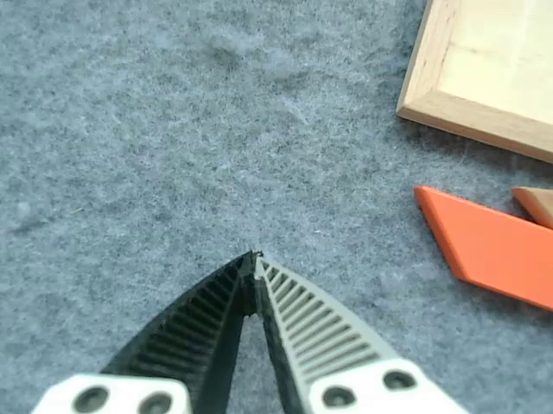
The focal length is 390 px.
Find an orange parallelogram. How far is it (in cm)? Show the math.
Location: (492, 249)
Edges: (472, 283), (497, 211)
Size in pixels = √((497 − 472)² + (283 − 211)²) = 76 px
Physical size ≈ 2.5 cm
Distance from the camera = focal length × physical size ÷ size in pixels = 390 × 2.5 ÷ 76 = 12.8 cm
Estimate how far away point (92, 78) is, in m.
0.14
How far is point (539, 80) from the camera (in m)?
0.14
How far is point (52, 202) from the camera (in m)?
0.14
